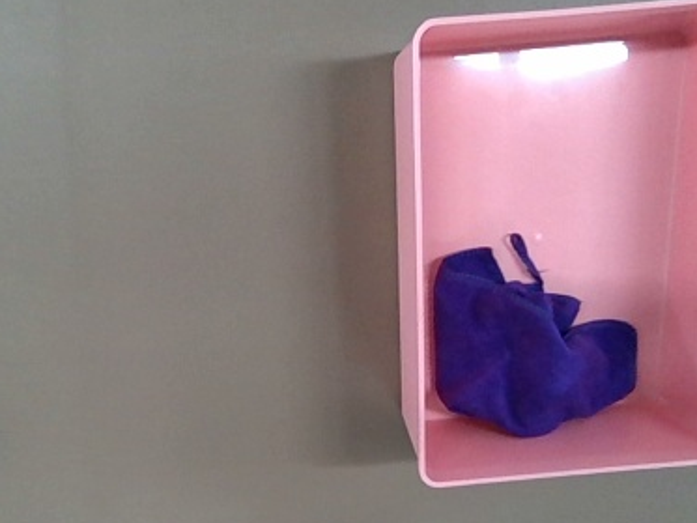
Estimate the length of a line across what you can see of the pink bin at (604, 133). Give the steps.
True size ≈ 32.0 cm
Edge pixels: (597, 9), (607, 470)
Apparent size = √((607 - 597)² + (470 - 9)²) = 461 px
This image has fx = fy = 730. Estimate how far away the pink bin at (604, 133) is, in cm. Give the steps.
Distance from the camera = focal length · true size / apparent size = 730 · 32.0 / 461 = 50.7 cm
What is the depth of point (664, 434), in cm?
56.3
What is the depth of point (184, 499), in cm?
64.1
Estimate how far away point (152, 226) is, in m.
0.570
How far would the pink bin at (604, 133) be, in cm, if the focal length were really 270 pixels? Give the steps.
Distance from the camera = focal length · true size / apparent size = 270 · 32.0 / 461 = 18.7 cm
